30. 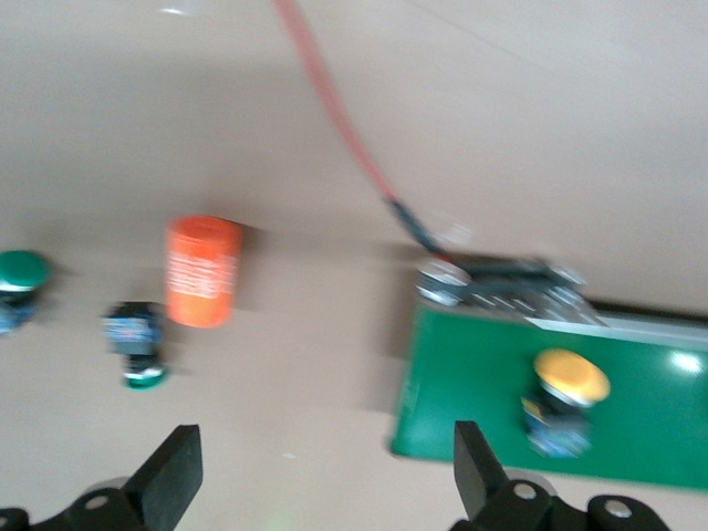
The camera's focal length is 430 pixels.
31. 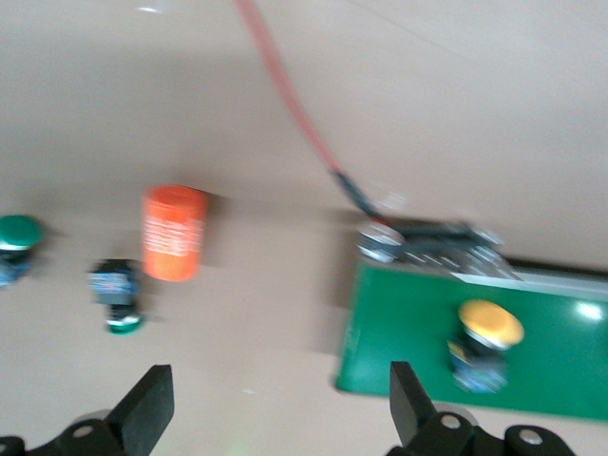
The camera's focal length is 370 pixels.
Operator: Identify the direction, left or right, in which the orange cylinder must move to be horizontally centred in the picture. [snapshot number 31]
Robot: Right
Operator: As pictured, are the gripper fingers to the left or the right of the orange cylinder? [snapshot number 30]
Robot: Right
